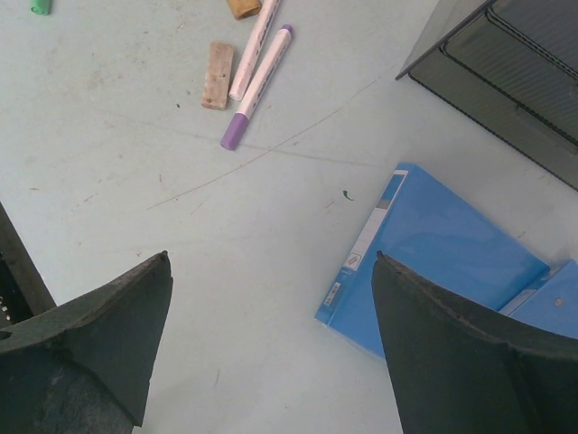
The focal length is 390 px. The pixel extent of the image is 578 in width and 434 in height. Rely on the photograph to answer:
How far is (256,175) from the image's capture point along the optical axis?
332mm

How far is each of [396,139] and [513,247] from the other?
0.498 feet

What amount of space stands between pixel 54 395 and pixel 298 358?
0.281 metres

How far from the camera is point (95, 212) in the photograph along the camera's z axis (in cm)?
30.1

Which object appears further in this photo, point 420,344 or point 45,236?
point 45,236

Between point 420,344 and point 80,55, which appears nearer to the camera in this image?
point 420,344

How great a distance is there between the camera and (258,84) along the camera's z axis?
12.88 inches

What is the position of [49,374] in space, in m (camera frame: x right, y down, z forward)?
(-0.042, 0.027, 0.065)

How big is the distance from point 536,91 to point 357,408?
0.967 ft

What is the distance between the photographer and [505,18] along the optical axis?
0.258 meters

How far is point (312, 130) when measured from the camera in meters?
0.346

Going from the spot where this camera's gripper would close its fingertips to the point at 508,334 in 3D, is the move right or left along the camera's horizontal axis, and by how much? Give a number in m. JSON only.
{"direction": "right", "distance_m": 0.049}

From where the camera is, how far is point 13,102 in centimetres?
29.3

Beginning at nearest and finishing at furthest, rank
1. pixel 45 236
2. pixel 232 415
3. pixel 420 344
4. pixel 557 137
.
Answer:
pixel 420 344, pixel 45 236, pixel 232 415, pixel 557 137

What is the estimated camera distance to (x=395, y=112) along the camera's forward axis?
0.366 metres

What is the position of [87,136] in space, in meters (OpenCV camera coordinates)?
(-0.161, -0.064, 0.303)

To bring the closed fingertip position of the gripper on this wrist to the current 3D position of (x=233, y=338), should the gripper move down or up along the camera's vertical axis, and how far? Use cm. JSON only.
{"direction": "down", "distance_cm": 8.3}

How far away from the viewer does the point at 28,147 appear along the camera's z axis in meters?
0.293

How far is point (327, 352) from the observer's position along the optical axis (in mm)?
335

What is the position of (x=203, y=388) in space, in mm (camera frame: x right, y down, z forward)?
(-69, 138, 310)

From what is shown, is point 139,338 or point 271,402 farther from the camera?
point 271,402

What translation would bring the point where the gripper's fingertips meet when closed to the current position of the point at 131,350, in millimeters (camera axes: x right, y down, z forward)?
(-36, 19, -45)

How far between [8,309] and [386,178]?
1.067 ft

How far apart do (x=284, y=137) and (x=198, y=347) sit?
0.190 meters

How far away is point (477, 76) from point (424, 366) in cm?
29.2

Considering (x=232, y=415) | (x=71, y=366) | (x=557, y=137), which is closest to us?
(x=71, y=366)

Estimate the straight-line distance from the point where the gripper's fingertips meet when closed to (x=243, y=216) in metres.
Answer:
0.182
